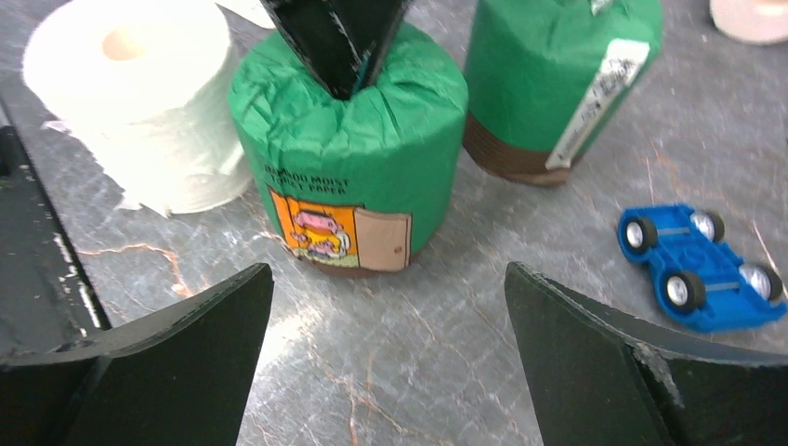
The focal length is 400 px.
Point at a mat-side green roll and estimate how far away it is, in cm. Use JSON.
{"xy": [354, 158], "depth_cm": 17.1}
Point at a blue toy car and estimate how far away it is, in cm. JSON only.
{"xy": [717, 292], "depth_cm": 24.3}
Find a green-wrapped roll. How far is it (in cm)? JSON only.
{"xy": [562, 53], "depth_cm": 21.8}
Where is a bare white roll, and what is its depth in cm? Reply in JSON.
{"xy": [129, 60], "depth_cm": 23.5}
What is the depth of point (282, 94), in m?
0.19
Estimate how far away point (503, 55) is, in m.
0.24
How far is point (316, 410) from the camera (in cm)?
23.4
